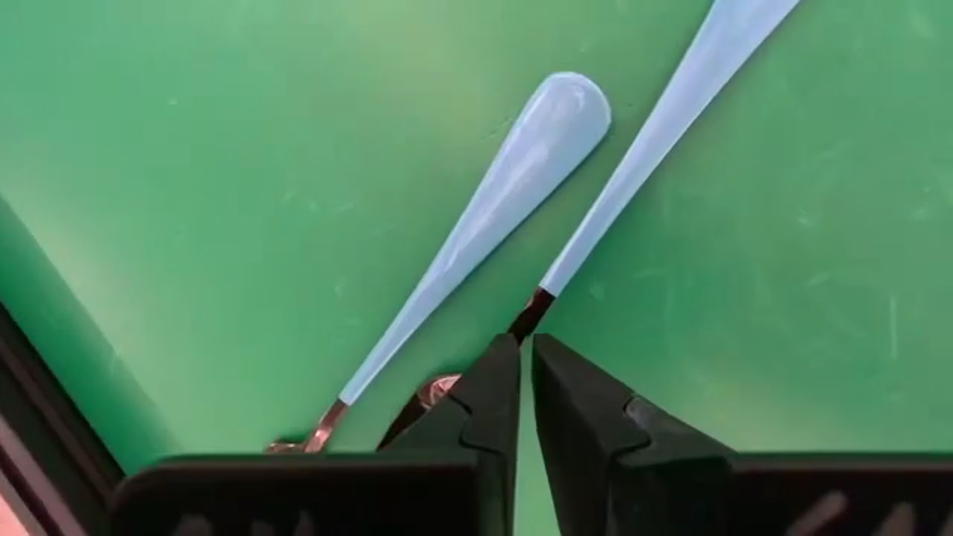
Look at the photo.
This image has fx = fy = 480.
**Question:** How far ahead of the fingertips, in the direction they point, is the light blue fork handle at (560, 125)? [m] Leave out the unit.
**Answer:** 0.008

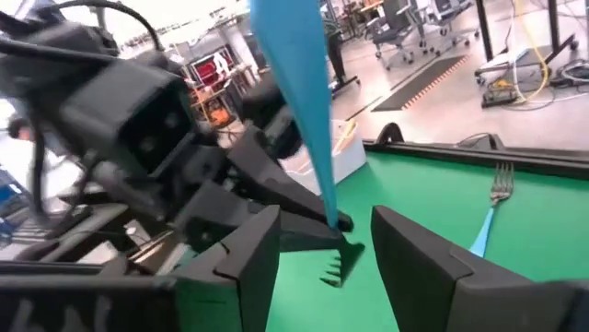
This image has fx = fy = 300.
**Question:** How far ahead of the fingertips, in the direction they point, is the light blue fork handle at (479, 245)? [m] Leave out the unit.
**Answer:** 0.183

